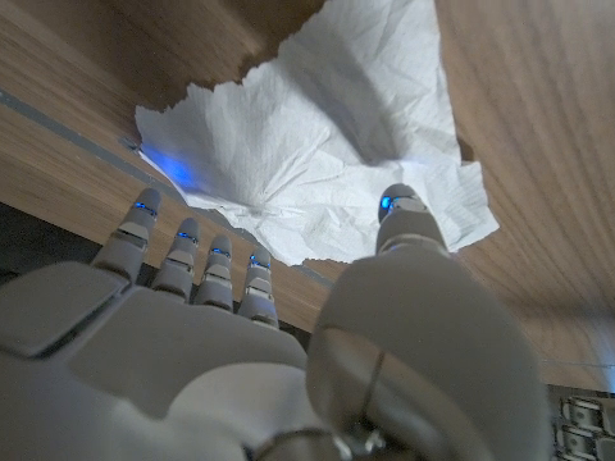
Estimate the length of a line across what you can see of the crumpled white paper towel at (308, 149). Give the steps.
Physical size ≈ 18.5 cm
Opposite edges: (178, 187), (451, 108)
Size in pixels = √((451 − 178)² + (187 − 108)²) = 284 px
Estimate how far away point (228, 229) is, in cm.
28.5
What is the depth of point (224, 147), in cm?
17.8
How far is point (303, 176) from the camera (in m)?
0.183
